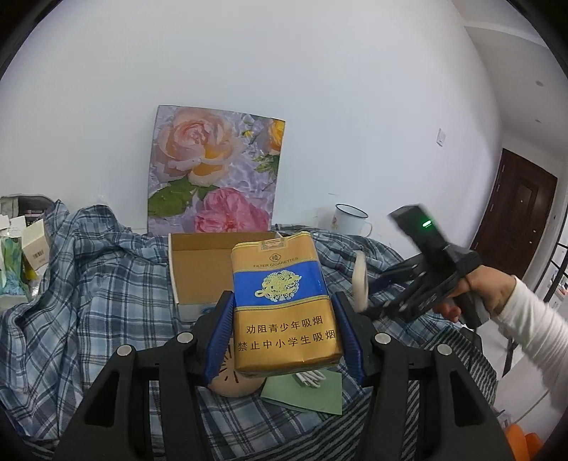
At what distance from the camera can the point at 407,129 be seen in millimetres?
721

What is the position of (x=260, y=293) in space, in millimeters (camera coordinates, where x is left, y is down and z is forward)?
(13, 29, 113)

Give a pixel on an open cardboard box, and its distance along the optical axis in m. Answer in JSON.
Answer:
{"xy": [198, 262], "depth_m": 0.383}

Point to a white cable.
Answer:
[312,376]

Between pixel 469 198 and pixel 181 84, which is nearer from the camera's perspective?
pixel 181 84

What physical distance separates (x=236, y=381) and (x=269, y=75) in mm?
589

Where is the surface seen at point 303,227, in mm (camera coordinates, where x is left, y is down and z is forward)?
(-53, -31, 588)

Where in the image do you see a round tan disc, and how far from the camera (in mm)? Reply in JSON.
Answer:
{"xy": [234, 378], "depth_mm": 193}

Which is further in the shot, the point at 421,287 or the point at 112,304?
the point at 112,304

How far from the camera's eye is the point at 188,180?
0.418 metres

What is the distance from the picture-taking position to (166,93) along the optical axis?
1.099 feet

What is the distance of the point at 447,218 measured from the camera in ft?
4.214

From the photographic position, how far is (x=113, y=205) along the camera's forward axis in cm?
38.6

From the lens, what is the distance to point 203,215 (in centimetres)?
45.6

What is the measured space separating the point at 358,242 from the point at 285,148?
330mm

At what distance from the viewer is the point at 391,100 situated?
618 mm

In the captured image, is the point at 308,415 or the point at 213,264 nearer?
the point at 308,415

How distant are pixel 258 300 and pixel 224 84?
48.2 centimetres

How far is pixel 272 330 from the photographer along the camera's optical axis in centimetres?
9.9

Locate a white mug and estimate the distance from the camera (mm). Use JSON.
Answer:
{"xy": [349, 220], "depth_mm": 603}

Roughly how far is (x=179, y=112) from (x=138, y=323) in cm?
40.1
